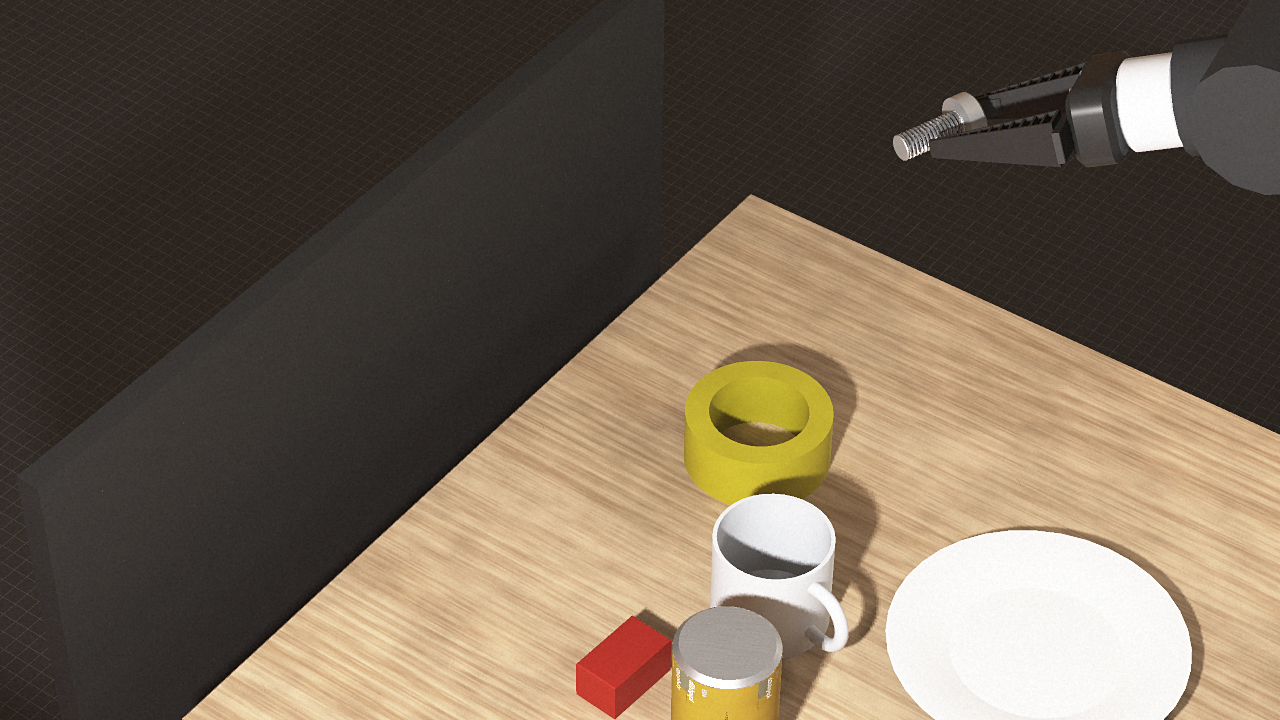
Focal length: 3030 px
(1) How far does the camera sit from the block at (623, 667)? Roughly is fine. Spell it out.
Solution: two hundred eleven centimetres
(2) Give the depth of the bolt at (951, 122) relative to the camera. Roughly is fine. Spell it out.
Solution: two hundred fourteen centimetres
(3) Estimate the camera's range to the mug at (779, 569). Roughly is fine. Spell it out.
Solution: two hundred twenty-two centimetres
